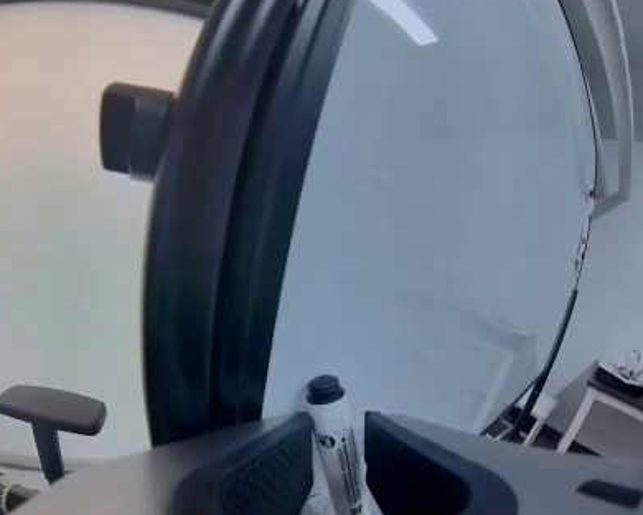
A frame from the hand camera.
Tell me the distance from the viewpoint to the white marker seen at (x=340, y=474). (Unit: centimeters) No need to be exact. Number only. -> 9
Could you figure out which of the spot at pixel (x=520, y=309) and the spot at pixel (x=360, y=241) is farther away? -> spot at pixel (x=520, y=309)
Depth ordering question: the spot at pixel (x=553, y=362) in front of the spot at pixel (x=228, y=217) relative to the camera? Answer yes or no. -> No.
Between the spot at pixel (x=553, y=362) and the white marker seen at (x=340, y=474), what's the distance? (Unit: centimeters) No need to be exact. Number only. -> 117
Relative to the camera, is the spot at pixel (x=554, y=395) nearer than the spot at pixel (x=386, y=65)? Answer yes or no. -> No.
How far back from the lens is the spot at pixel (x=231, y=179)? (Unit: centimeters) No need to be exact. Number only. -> 7
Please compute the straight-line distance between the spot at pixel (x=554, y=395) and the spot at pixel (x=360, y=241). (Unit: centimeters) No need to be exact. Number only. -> 234
